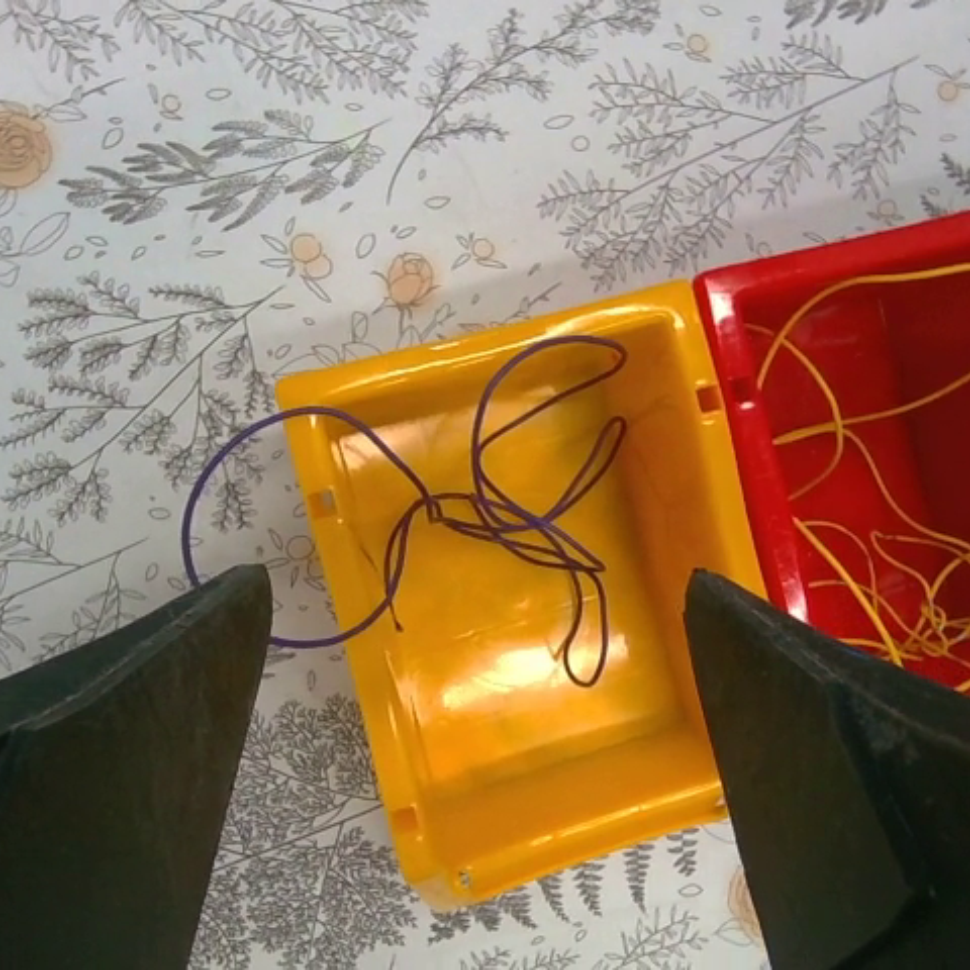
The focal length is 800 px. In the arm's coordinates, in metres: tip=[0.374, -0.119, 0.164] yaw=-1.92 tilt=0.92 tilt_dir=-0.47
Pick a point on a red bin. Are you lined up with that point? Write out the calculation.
Red bin: pixel (958, 455)
Going straight down, the gripper lands at: (420, 553)
Error right in the picture: about 0.196 m
Error up in the picture: about 0.036 m
Picture right, in the arm's axes = (cos(yaw), sin(yaw)) = (cos(-1.92), sin(-1.92)) = (-0.342, -0.940)
Picture up, in the arm's axes = (-sin(yaw), cos(yaw)) = (0.940, -0.342)
Move = error right * picture right + error up * picture up = 0.196 * (-0.342, -0.940) + 0.036 * (0.940, -0.342) = (-0.033, -0.197) m
Goal = tip + move = (0.374, -0.119) + (-0.033, -0.197) = (0.341, -0.316) m
Length of the move = sqrt((-0.033)^2 + (-0.197)^2) = 0.200 m
Lined up (within 0.02 m)? 0.200 >= 0.02, so no
